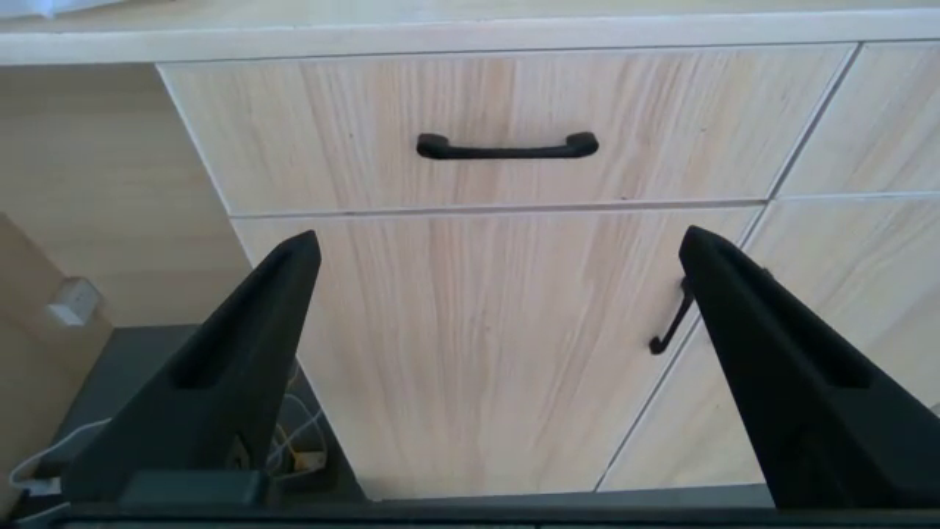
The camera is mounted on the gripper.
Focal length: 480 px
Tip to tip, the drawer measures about 0.434 meters.
